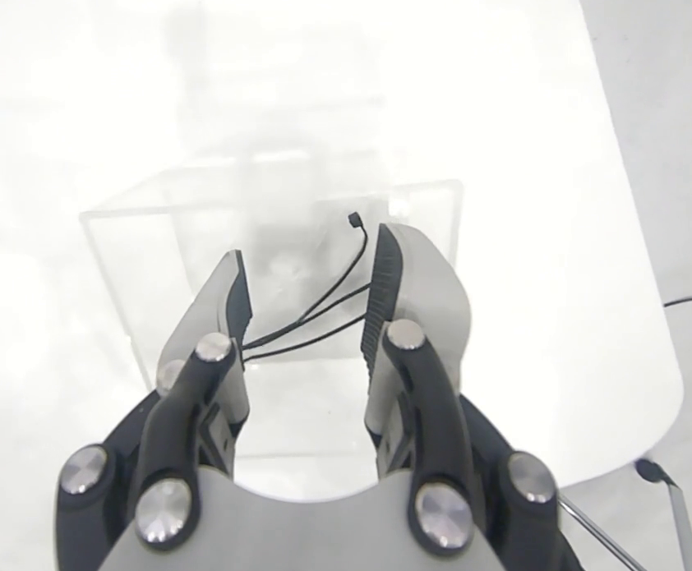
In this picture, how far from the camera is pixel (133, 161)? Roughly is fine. 0.11 metres
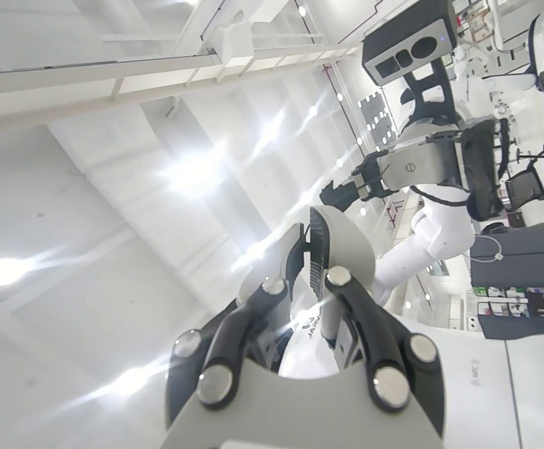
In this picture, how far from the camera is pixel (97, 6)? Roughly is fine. 4.09 metres
